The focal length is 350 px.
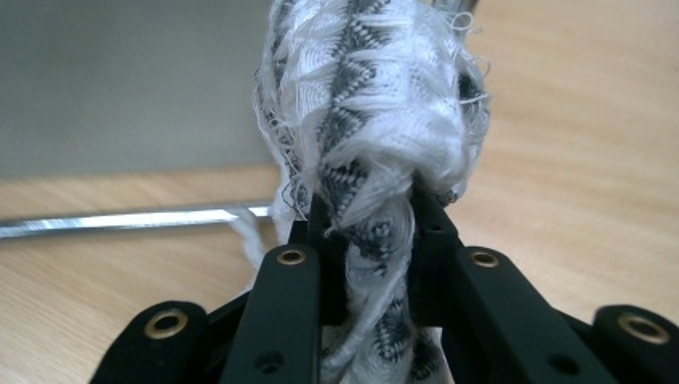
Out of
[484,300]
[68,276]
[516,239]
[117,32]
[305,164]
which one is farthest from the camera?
[117,32]

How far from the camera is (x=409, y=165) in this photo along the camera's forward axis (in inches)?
2.91

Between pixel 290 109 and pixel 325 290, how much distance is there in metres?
0.045

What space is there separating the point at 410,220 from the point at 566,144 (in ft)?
0.512

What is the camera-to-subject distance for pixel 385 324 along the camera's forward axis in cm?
7.9

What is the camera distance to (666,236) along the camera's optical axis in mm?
161

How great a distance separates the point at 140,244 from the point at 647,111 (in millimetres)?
282

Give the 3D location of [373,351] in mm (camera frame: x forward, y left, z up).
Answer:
(79, -8, -36)

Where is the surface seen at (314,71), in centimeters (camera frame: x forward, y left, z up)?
(8.2, 0.6, 2.9)

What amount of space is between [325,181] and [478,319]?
0.041m

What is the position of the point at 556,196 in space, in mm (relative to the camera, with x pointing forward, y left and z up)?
(168, -106, -2)

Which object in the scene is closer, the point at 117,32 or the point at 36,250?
the point at 36,250

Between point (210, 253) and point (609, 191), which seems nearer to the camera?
point (210, 253)

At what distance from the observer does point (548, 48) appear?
0.766 feet

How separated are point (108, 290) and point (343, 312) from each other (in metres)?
0.098

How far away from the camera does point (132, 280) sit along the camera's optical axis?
0.130 metres

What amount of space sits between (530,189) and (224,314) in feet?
0.509

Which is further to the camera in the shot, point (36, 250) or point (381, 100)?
point (36, 250)

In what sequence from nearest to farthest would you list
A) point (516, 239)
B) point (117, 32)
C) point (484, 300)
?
1. point (484, 300)
2. point (516, 239)
3. point (117, 32)

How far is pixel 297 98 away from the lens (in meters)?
0.085

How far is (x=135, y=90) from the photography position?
18.1cm

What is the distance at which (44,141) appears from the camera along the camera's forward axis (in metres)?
0.159

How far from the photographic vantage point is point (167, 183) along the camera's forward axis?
0.153 meters
